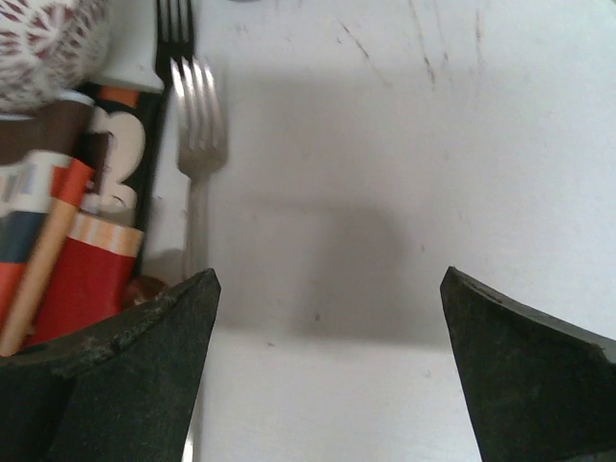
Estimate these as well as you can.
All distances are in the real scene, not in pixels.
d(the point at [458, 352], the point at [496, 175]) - 91 mm
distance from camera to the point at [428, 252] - 171 mm
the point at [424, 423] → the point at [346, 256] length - 79 mm
